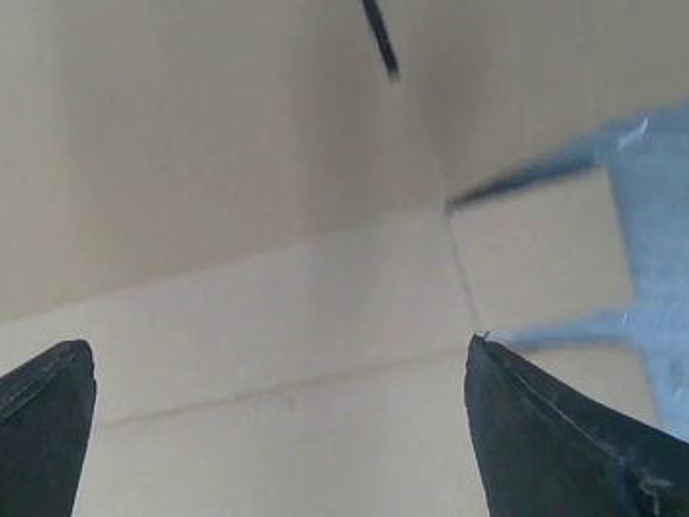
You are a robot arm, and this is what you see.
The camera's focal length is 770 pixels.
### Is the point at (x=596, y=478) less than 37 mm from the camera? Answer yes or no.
No

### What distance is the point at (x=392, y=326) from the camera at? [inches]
About 12.4 in

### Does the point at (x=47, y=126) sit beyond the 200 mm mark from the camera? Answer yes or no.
Yes

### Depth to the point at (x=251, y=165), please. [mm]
About 314 mm

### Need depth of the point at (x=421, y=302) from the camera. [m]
About 0.311 m

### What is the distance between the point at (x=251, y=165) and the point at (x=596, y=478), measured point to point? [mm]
About 243 mm

